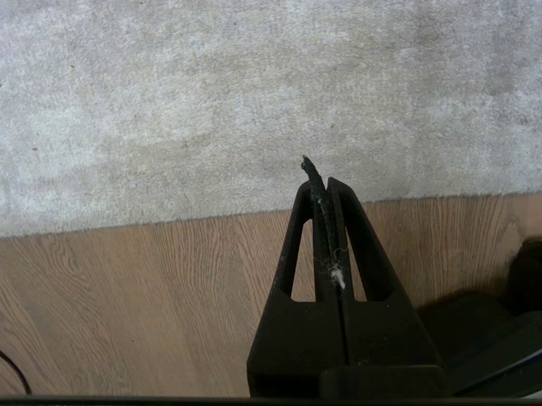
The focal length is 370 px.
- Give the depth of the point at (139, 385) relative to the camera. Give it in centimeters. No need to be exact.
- 70 cm
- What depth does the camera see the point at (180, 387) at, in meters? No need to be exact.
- 0.70 m
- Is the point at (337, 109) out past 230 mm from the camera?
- yes
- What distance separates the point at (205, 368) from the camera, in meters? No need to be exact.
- 0.67 m
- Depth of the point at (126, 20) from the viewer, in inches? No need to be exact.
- 17 in
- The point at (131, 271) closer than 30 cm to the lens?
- no
